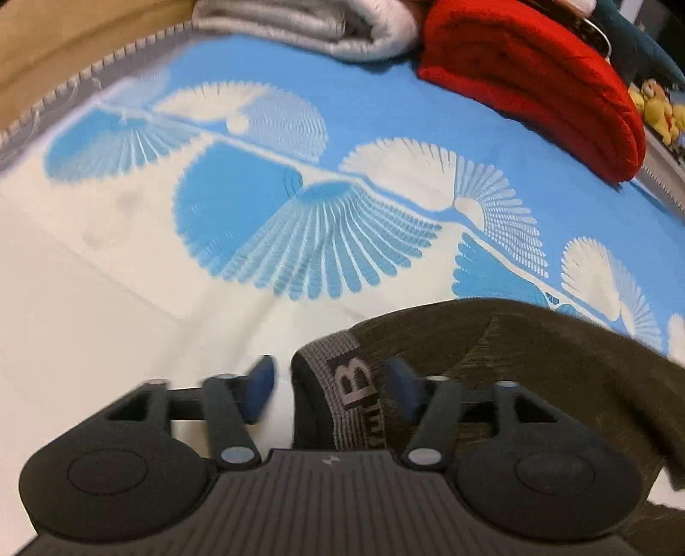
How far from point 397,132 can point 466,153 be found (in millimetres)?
99

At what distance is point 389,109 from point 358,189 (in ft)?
0.657

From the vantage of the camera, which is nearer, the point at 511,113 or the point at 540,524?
the point at 540,524

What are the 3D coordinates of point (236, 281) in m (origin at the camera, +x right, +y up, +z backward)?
(-0.079, 0.004, -0.240)

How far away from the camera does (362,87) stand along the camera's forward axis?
44.3 cm

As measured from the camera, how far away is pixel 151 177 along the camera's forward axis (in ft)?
0.947

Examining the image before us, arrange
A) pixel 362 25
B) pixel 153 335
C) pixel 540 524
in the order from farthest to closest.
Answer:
1. pixel 362 25
2. pixel 153 335
3. pixel 540 524

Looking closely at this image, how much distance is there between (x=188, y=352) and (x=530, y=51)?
650 millimetres

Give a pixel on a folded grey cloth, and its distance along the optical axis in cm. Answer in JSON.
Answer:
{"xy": [308, 25], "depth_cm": 45.9}

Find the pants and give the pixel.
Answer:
(534, 364)

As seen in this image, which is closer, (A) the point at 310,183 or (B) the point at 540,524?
(B) the point at 540,524

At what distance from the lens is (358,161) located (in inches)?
13.14

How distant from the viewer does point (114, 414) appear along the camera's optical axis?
68 mm

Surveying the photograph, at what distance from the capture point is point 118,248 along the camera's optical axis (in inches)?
9.62

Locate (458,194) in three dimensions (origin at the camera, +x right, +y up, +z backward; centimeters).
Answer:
(13.5, 10.4, -33.6)

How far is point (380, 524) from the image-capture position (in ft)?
0.139

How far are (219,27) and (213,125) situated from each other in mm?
416

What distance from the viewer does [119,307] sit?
0.720ft

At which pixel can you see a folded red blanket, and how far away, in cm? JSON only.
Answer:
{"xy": [534, 86], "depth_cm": 42.2}

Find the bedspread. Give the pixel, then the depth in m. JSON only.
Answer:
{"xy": [128, 321], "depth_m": 0.216}

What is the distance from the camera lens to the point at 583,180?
454 millimetres
